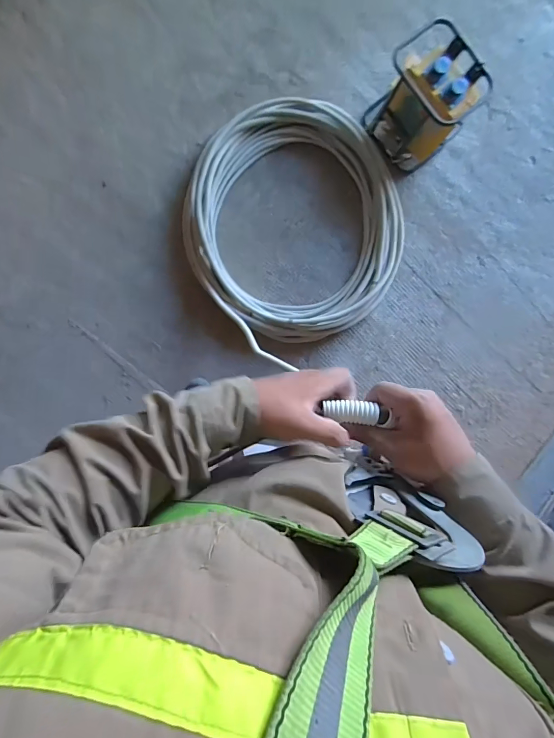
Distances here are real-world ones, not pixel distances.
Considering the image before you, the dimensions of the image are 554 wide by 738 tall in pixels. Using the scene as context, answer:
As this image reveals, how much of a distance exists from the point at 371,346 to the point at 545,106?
1198mm

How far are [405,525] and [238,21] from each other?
6.115 ft

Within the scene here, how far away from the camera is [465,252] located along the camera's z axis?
4.977 ft

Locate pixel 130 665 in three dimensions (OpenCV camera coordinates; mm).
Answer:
(-55, 111, 141)

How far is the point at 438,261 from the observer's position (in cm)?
150.0

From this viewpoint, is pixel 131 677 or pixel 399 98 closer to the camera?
pixel 131 677

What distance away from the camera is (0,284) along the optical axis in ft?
4.47

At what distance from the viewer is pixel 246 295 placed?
141.2 cm

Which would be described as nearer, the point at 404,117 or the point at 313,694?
the point at 313,694

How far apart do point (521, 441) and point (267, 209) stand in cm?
137.6

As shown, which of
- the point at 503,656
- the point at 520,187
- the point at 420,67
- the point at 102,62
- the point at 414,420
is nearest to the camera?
the point at 503,656

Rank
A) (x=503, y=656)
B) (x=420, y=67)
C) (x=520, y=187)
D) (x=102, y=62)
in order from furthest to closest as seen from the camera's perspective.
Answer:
1. (x=520, y=187)
2. (x=102, y=62)
3. (x=420, y=67)
4. (x=503, y=656)

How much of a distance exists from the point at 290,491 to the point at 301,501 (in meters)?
0.01

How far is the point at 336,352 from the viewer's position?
1.48 m

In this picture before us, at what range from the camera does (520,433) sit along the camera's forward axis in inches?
59.94

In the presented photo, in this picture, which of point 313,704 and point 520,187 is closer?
point 313,704

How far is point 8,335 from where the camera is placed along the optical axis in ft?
4.66

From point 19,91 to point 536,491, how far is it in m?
2.47

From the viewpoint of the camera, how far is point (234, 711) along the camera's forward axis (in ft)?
0.45

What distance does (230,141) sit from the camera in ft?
4.42

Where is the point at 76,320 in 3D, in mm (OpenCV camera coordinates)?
(-778, -187, 1460)

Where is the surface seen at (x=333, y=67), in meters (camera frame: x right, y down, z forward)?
(0.218, -1.170, 1.458)

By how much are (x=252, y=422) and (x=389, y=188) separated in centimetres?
135.6
